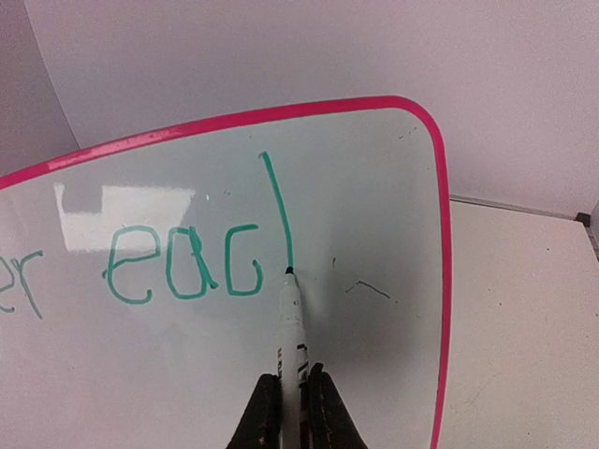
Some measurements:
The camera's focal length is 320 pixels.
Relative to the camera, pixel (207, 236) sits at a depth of 0.125 meters.
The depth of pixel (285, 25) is 0.382 meters.
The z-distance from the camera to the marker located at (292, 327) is 0.105 meters.
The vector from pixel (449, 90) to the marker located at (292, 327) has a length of 0.411 meters.
